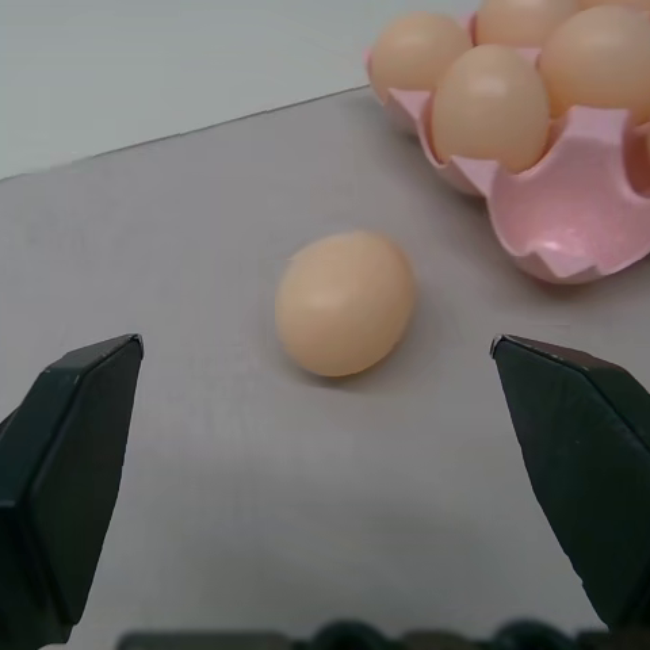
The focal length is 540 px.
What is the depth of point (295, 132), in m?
0.243
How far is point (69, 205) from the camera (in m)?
0.228
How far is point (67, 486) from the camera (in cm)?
6.7
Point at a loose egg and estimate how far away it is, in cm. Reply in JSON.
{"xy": [347, 302], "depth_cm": 14.7}
